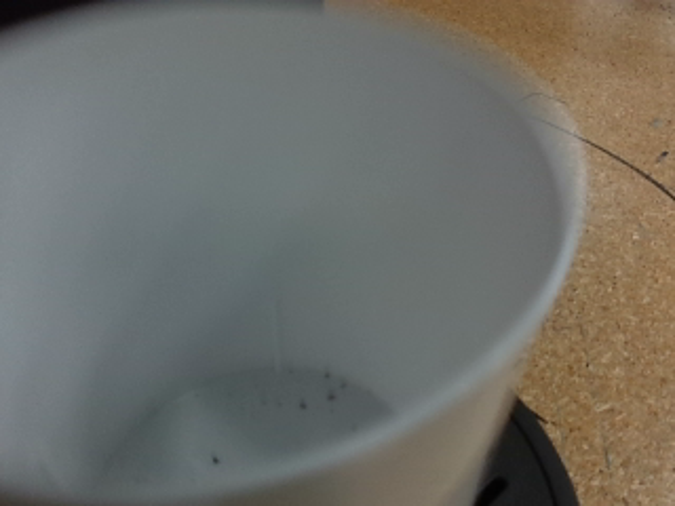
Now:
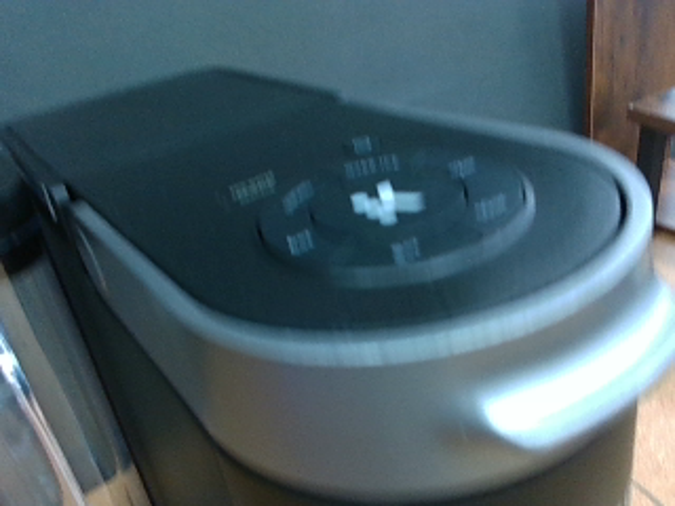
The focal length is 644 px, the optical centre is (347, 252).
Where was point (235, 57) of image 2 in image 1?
out of view
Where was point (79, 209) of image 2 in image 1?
out of view
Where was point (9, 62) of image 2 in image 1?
out of view
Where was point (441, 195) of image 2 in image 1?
out of view
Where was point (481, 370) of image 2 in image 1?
out of view
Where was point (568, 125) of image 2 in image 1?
out of view
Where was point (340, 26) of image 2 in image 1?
out of view
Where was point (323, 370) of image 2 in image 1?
out of view
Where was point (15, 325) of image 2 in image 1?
out of view
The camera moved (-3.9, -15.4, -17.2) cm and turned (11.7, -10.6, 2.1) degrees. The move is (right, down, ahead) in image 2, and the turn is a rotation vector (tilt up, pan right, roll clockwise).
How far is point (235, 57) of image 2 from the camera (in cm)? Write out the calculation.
In image 1: out of view, so can't triangulate
Estimated depth ≈ 53.8 cm
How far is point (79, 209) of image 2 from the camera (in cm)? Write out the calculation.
In image 1: out of view, so can't triangulate
Estimated depth ≈ 19.4 cm
